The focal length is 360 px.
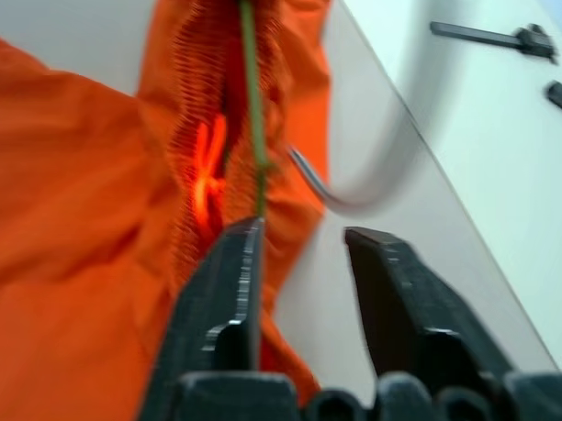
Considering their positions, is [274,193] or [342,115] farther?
[342,115]

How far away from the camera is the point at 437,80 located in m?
0.390

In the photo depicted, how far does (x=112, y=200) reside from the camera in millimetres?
223

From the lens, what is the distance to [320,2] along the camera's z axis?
355mm

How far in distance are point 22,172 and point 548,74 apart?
58.4cm

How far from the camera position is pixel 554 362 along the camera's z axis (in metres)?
0.304

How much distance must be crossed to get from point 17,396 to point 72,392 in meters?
0.023

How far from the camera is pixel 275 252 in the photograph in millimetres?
214

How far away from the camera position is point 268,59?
133mm

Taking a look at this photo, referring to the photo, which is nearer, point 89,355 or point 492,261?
point 89,355

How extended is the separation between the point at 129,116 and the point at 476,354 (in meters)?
0.246

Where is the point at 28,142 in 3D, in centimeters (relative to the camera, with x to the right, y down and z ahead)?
(-15.5, -4.2, 22.0)

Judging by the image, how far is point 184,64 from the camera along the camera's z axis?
13.6cm

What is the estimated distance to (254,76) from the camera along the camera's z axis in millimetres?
128

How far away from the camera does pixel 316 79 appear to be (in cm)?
31.3

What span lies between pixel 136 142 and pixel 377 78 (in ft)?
0.804

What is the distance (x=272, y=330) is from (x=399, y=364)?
116 mm

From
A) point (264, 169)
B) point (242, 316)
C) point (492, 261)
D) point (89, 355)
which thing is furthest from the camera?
point (492, 261)

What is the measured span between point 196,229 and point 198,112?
0.148ft

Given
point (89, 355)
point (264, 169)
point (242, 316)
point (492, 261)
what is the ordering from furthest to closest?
point (492, 261) > point (89, 355) > point (264, 169) > point (242, 316)

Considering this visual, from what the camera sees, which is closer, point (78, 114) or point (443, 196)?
point (78, 114)

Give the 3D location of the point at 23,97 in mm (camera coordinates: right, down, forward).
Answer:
(-165, -72, 229)

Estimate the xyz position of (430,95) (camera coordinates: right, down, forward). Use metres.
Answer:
(0.156, -0.120, 0.377)
